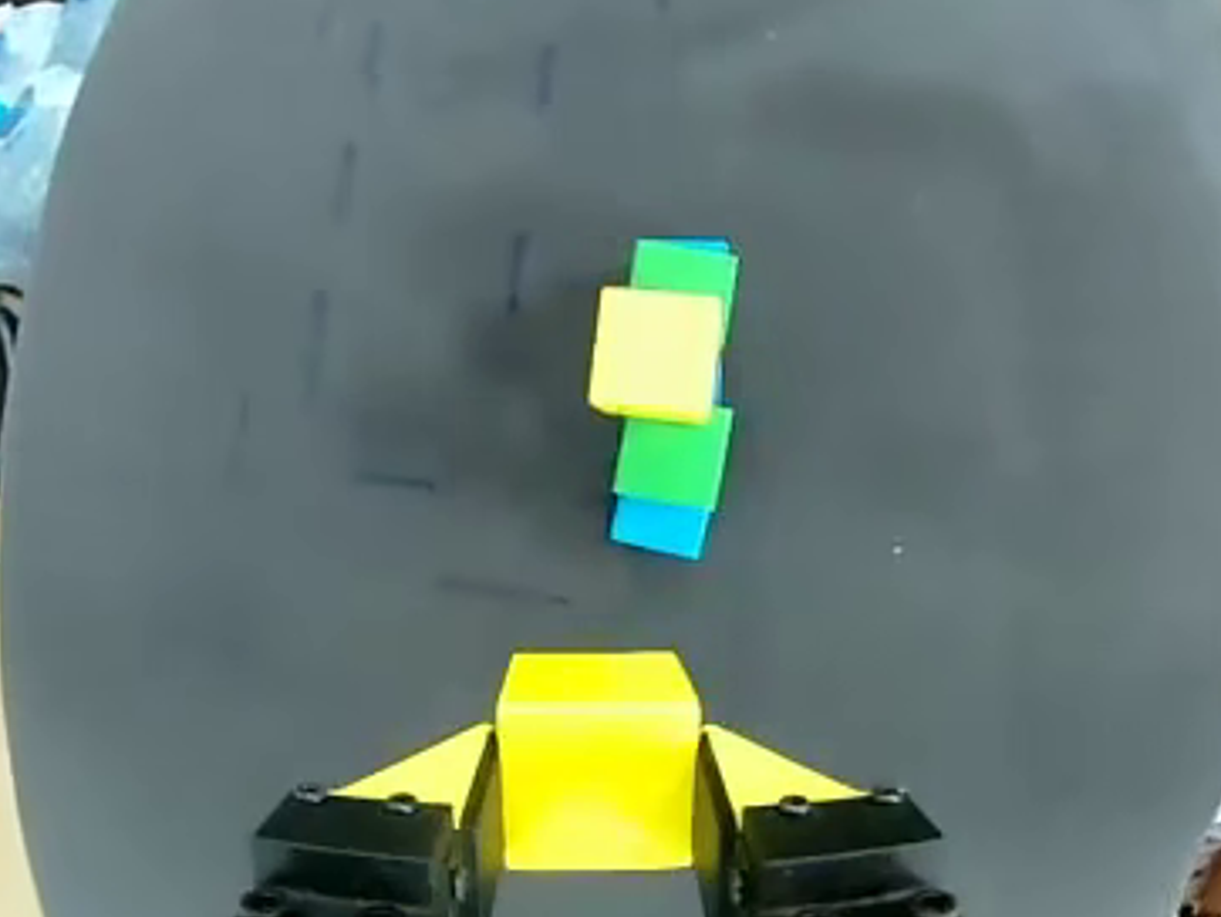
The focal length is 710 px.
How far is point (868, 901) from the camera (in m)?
0.067
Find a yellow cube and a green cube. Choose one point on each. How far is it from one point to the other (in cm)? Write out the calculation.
Yellow cube: pixel (656, 342), depth ≈ 17.4 cm
Green cube: pixel (672, 460), depth ≈ 20.0 cm
Offset across the image ≈ 3.0 cm
Depth offset = 20.0 - 17.4 = 2.6 cm
Distance = √(offset across the image² + depth offset²) = √(3.0² + 2.6²) = 4.0 cm
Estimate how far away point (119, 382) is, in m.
0.290
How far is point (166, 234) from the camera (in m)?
0.288
